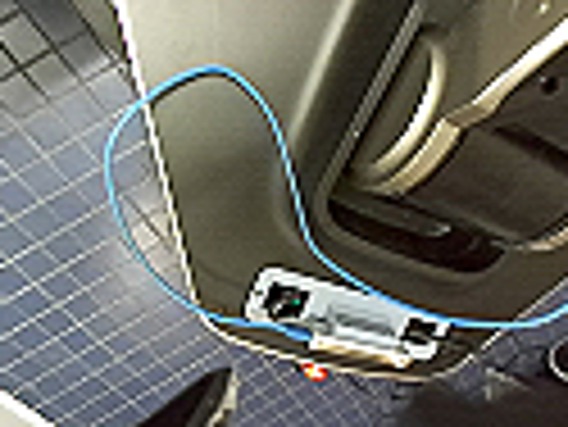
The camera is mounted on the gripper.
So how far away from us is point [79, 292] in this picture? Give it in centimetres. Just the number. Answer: 66.4
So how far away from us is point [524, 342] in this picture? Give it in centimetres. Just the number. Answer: 102.3
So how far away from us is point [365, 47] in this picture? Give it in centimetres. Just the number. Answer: 29.3
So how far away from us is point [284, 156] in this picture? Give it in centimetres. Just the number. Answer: 31.5
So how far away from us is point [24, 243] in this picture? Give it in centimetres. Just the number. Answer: 61.1
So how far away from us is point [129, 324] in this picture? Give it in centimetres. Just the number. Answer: 71.1
